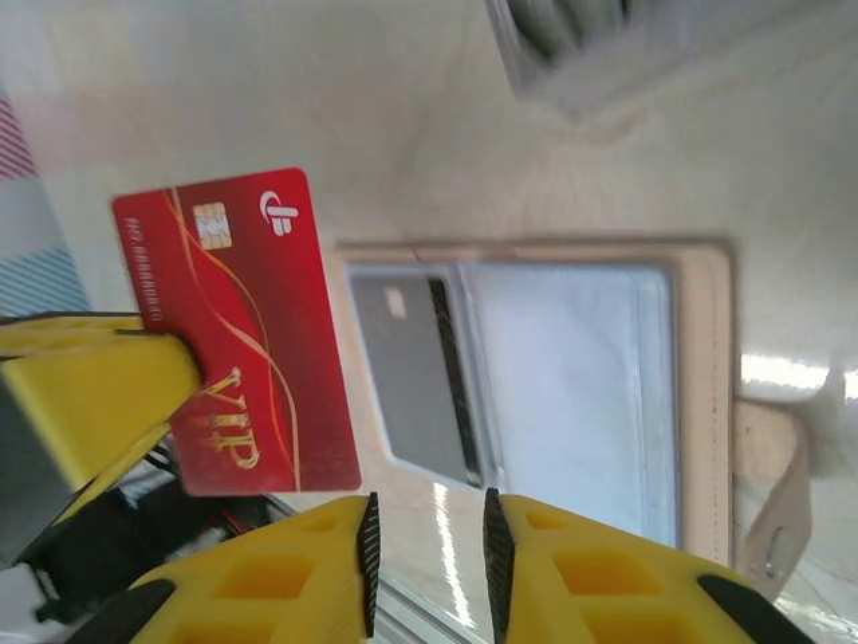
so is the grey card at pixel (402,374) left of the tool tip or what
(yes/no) Yes.
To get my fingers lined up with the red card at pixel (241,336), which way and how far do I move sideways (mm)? 49 millimetres left.
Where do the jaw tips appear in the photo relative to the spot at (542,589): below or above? Above.
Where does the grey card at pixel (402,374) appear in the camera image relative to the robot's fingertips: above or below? Above.
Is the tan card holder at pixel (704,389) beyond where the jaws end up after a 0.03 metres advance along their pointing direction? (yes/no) Yes.
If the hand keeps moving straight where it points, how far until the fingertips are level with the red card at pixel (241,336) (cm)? 5.3 centimetres.
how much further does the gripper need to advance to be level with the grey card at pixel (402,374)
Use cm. 12.3 centimetres.
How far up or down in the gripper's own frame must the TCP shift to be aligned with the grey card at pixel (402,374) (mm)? 46 millimetres down.
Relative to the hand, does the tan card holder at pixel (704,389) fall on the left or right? Right.
